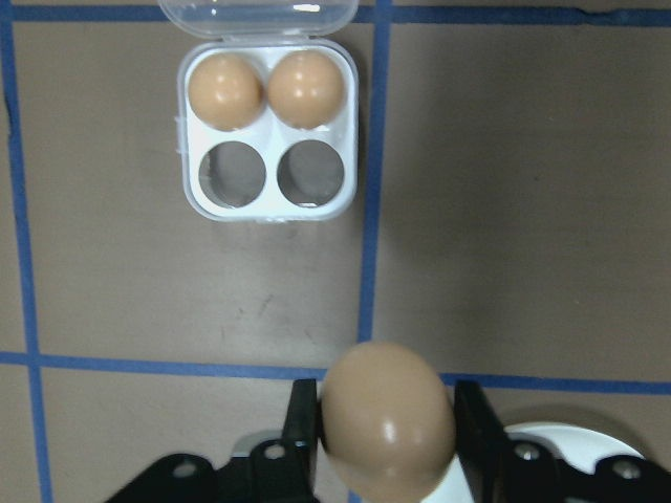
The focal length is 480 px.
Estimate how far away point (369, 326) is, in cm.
33.2
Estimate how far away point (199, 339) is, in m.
0.341
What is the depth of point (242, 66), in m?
0.255
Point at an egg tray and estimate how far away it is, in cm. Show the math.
Position in the image: (306, 165)
Endpoints: (178, 129), (356, 129)
Size in pixels = 356 − 178 = 178 px
Physical size ≈ 10.3 cm
Depth = focal length × physical size ÷ size in pixels = 480 × 10.3 ÷ 178 = 27.8 cm
